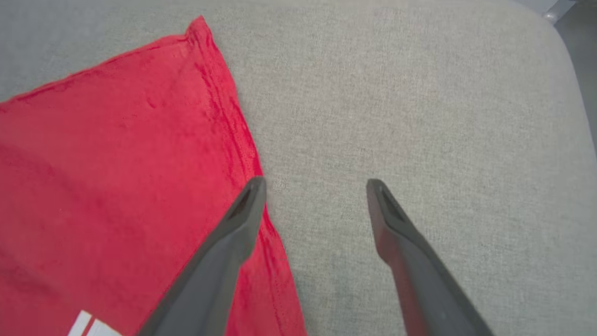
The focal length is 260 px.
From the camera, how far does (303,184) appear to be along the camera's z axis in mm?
213

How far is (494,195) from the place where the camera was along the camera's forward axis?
21.4 cm

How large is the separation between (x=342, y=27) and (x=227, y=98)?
0.15 meters

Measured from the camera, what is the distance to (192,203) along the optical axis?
0.21 m

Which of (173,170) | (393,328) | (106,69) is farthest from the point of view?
(106,69)

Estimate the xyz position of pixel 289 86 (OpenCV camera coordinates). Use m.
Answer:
(-0.009, -0.077, 0.241)

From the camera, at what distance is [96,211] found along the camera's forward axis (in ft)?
0.68

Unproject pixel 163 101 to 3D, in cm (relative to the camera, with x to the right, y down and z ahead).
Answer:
(-12.2, -6.0, 23.3)

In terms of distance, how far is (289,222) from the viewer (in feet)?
0.67

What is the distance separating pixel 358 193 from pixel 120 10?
317 millimetres

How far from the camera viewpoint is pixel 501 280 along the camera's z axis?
0.19 m

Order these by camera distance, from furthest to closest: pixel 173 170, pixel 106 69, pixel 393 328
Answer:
pixel 106 69 → pixel 173 170 → pixel 393 328

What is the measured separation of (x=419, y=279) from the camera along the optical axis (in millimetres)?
65

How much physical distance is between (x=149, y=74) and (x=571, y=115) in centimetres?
41.8

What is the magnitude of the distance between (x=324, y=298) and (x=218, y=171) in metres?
0.13

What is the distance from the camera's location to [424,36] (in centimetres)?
26.8

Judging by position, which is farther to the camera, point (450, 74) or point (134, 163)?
point (450, 74)

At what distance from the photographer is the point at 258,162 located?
8.51 inches

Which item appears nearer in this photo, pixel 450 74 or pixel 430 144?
pixel 430 144

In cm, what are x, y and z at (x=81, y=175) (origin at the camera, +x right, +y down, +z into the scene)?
(-18.2, 0.6, 21.6)

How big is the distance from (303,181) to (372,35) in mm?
176
